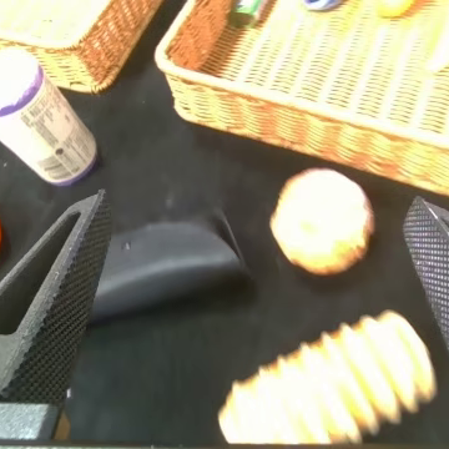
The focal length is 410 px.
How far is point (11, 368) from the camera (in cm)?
7.1
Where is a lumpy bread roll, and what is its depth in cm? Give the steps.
Position in the image: (323, 220)
Opposite edges: (300, 266), (345, 177)
Span in pixels = sqrt((345 - 300)^2 + (266 - 177)^2) = 100 px
True span: about 7.4 cm
Depth = focal length * true span / span in pixels = 410 * 7.4 / 100 = 30.3 cm
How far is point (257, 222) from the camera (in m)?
0.35
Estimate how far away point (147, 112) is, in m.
0.42
